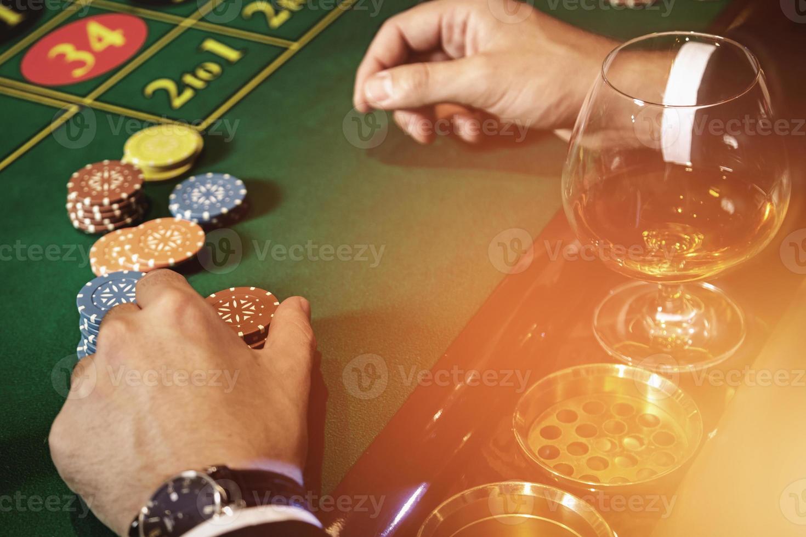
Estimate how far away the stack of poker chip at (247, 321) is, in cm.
77.2
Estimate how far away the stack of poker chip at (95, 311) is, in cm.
79.0
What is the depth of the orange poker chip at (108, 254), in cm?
83.3
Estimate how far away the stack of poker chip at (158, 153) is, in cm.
89.9
